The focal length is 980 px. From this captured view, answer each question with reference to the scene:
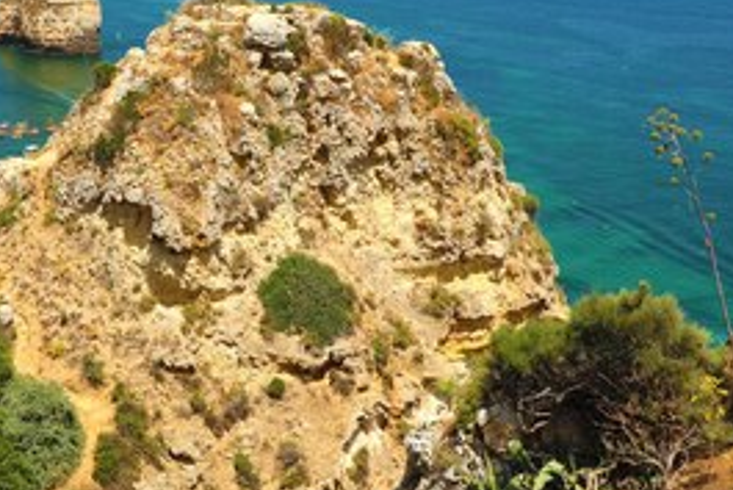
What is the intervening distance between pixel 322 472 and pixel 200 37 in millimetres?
11140

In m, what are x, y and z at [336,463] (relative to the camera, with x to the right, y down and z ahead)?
(-0.72, 4.63, 21.27)

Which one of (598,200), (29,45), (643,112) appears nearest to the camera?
(598,200)

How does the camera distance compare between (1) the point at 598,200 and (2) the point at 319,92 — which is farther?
(1) the point at 598,200

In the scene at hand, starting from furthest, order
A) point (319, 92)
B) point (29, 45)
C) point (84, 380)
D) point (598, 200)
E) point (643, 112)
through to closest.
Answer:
1. point (29, 45)
2. point (643, 112)
3. point (598, 200)
4. point (319, 92)
5. point (84, 380)

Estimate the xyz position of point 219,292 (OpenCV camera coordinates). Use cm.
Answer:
(-339, 108, 2236)

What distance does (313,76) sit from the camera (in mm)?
25265

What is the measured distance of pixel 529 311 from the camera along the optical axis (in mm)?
27154

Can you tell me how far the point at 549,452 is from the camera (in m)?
14.3

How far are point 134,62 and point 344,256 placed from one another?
7189 millimetres

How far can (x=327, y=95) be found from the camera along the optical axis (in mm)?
25245

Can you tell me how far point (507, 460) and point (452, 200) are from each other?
12.8 metres

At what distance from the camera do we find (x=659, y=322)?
46.1 ft

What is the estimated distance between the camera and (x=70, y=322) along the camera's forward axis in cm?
2210

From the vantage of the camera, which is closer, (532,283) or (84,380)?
(84,380)

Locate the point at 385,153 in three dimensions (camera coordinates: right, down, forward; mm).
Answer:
(421, -2393, 25994)

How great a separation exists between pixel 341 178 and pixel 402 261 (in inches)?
105

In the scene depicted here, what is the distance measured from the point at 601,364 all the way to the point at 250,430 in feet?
30.7

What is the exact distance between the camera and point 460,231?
86.1 ft

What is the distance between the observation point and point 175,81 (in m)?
23.2

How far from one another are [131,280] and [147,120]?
3.88 m

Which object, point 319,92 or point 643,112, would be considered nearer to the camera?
point 319,92
